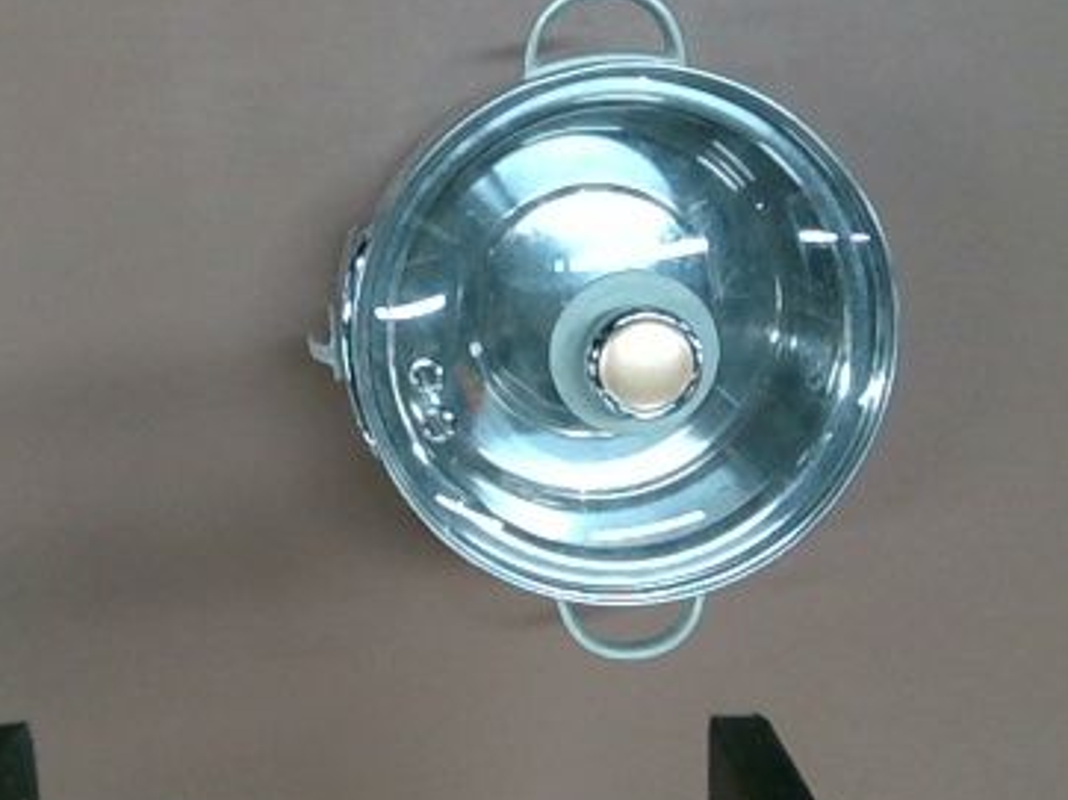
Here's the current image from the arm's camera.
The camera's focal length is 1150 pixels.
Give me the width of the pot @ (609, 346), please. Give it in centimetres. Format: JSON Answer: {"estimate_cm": 24.9}
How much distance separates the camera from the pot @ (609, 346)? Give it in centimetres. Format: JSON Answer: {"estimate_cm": 45.1}
